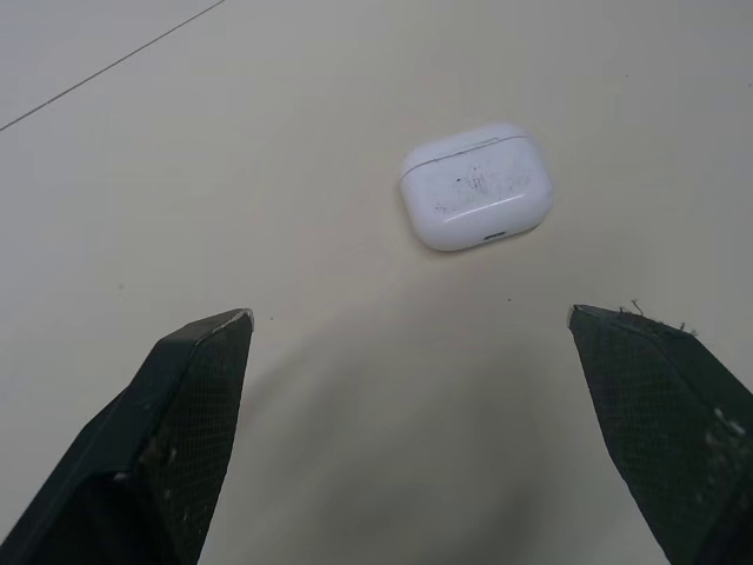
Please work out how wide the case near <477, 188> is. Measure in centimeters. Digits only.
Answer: 4.8
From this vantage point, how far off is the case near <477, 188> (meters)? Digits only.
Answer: 0.149
